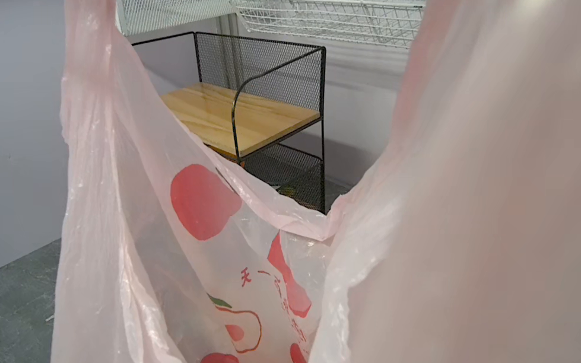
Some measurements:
Estimate the true distance between the point at (15,239) and the point at (64,275). Use cm. Leave out the unit. 59.6
farther from camera: the point at (31,35) or the point at (90,98)? point at (31,35)
Does the point at (15,239) fall at a range of less than 130cm from the camera? Answer yes or no. Yes.
How far into the scene is the point at (23,12), counting from the camera, in cm? Leave out the unit. 57.3
